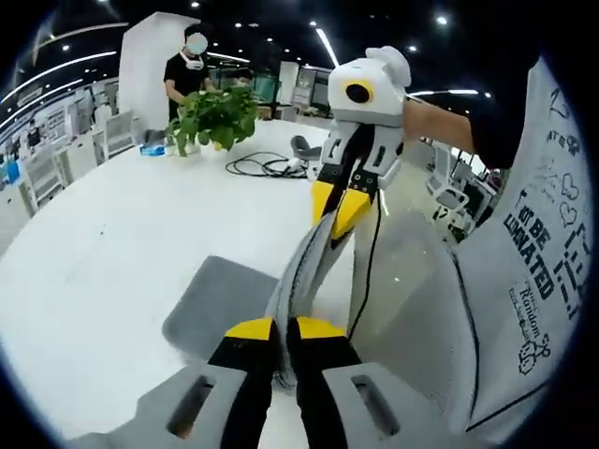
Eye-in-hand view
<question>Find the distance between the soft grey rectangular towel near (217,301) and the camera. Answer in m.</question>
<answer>Approx. 0.290m</answer>
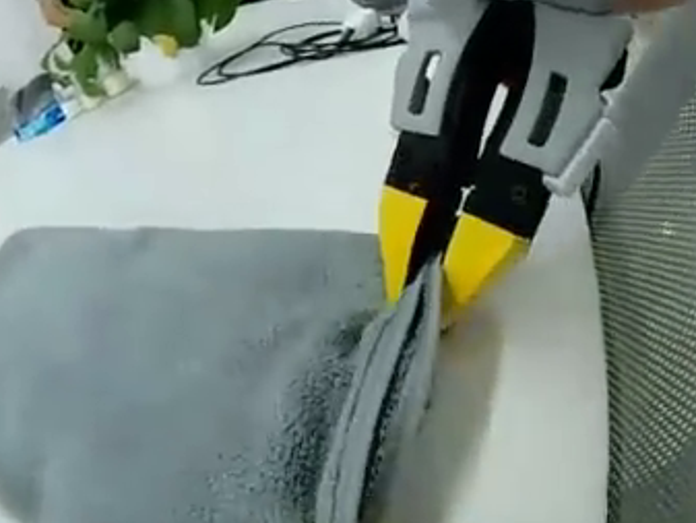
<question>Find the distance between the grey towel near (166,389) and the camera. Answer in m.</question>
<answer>Approx. 0.161m</answer>
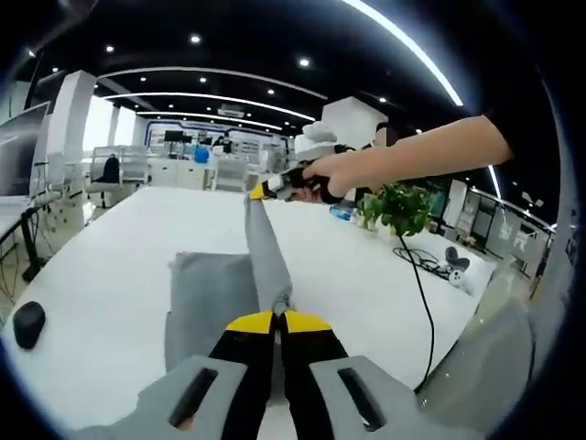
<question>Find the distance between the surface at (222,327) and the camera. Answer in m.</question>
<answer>Approx. 0.248m</answer>
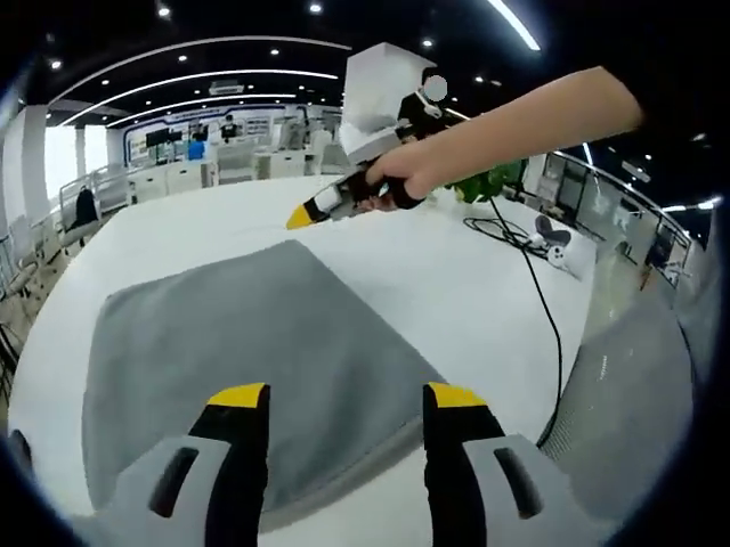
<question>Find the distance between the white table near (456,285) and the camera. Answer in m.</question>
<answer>Approx. 0.370m</answer>
